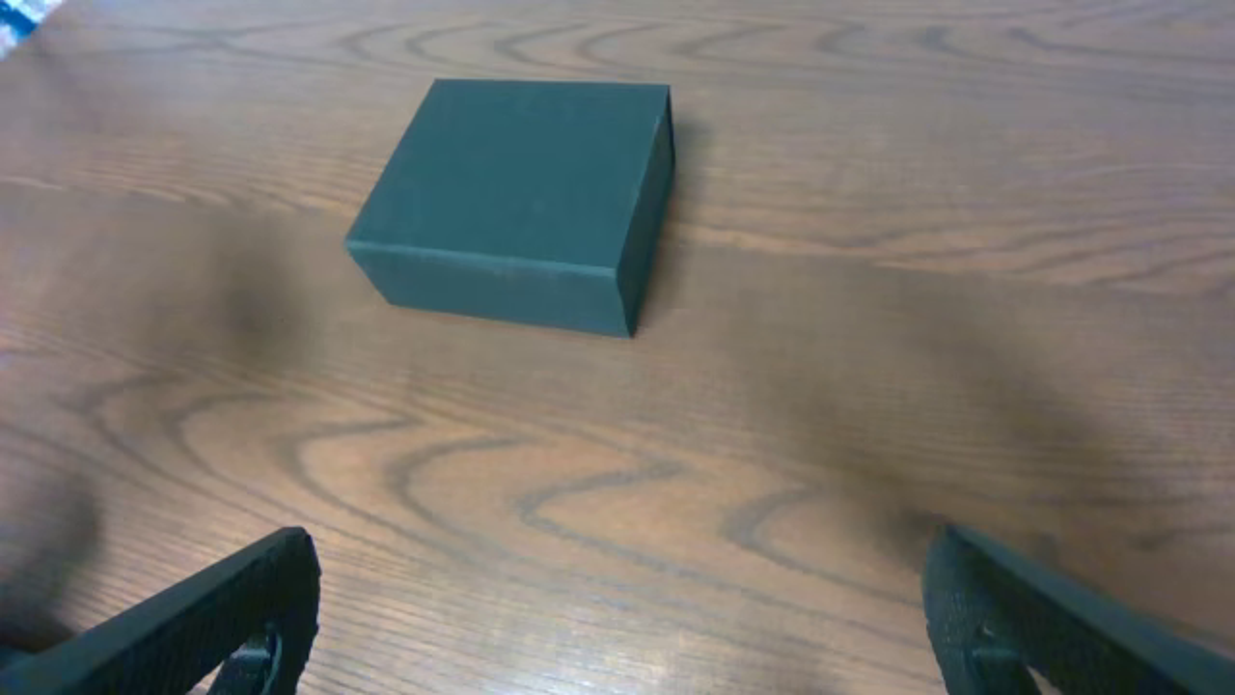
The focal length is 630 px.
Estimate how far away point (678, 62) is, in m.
0.617
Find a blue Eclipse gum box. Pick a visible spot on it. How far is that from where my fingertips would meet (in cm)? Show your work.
Where the fingertips would meet: pixel (610, 574), depth ≈ 9.5 cm
Blue Eclipse gum box: pixel (508, 224), depth ≈ 42.5 cm
Ahead = object depth − fingertip depth = 42.5 − 9.5 = 33.0 cm
Right of the fingertips ≈ -7.0 cm
Down from the fingertips ≈ -11.6 cm
Total distance = √(ahead² + right² + down²) = √(33.0² + (-7.0)² + (-11.6)²) = 35.7 cm
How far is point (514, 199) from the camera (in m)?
0.435
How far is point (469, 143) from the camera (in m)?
0.472
